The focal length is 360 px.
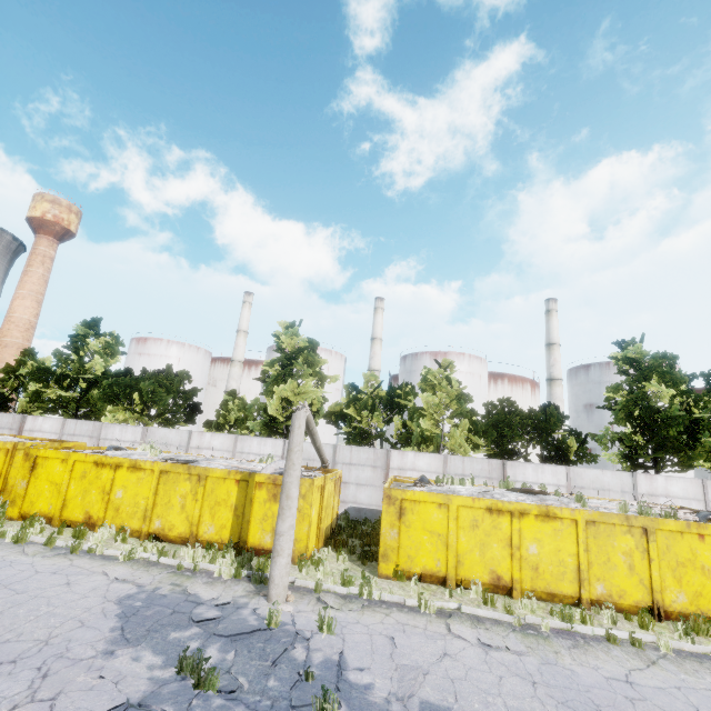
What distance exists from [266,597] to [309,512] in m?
2.96

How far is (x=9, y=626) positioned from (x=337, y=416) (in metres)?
17.0

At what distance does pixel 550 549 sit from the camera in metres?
10.4

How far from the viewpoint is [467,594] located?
1026 cm

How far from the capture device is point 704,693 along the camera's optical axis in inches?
263

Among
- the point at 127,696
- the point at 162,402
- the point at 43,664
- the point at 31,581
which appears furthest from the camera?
the point at 162,402

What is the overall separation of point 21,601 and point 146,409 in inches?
735

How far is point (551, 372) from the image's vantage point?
46.5 metres

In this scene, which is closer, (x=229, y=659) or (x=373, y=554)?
(x=229, y=659)

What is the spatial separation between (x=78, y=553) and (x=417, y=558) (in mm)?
10180

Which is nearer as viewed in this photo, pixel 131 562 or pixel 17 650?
pixel 17 650

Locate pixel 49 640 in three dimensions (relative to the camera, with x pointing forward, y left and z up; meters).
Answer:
(6.46, 5.57, -5.18)

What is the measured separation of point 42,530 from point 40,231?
75.8 metres

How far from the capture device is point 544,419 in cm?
2259

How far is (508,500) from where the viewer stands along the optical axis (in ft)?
38.5

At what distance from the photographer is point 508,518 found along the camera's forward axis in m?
10.8

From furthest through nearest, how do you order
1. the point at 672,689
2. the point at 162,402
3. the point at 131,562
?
1. the point at 162,402
2. the point at 131,562
3. the point at 672,689

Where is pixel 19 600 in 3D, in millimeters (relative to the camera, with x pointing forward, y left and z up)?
(7730, 7308, -5327)

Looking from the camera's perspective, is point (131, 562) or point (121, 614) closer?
point (121, 614)

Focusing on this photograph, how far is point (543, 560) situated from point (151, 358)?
59978 millimetres

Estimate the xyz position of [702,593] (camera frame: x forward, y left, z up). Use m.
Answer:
(9.66, -9.43, -6.47)

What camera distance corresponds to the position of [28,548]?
10461mm

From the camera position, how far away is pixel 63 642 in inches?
254
